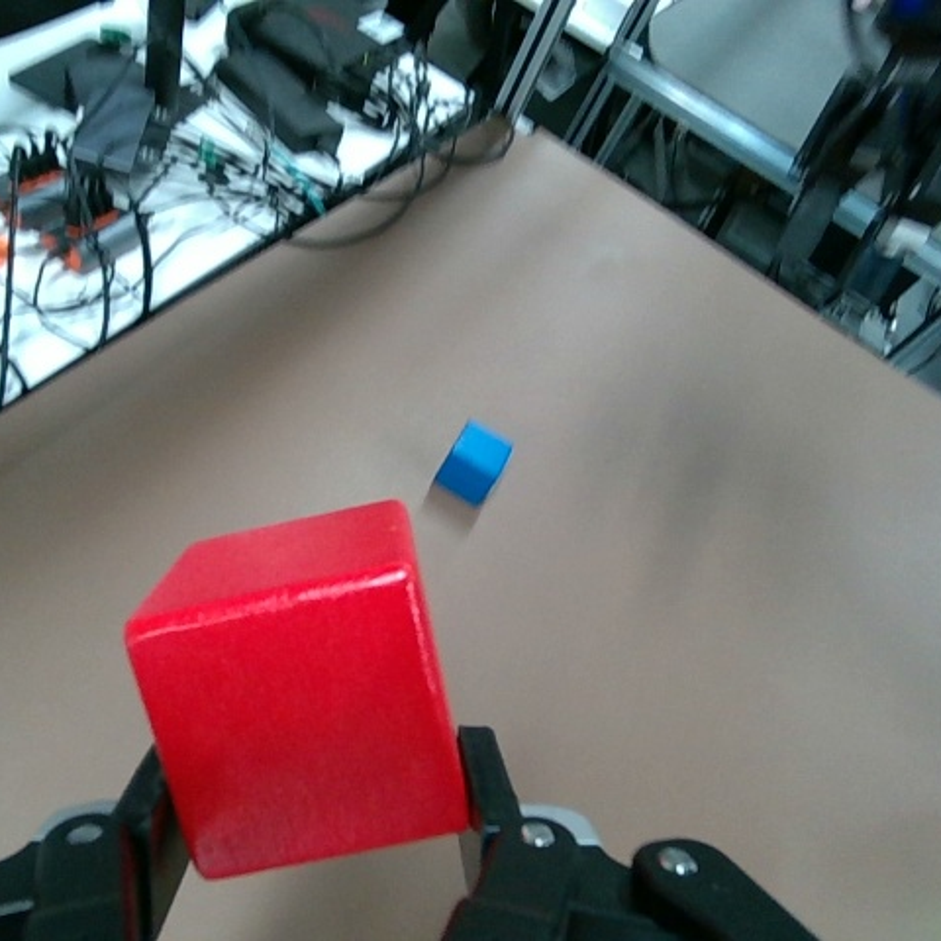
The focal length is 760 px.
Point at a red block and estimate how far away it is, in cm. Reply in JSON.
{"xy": [285, 665], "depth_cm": 12.0}
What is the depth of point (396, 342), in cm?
84.3
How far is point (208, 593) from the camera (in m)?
0.125
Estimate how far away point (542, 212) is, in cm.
112.6
